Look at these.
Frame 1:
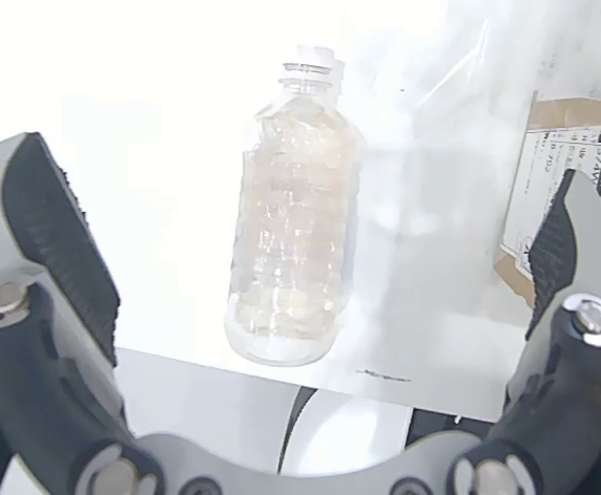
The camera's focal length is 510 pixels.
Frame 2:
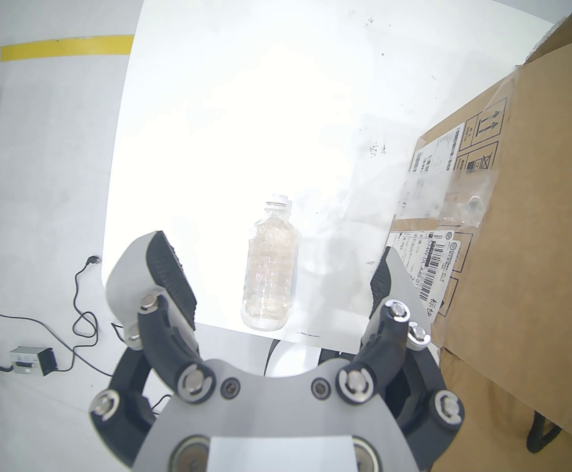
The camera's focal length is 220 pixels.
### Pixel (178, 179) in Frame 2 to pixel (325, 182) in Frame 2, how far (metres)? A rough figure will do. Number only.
0.23

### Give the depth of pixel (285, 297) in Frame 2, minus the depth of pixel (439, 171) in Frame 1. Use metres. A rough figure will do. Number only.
-0.06

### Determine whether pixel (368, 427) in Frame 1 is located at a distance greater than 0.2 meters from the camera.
yes

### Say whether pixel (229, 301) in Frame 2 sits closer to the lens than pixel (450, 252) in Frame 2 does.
no

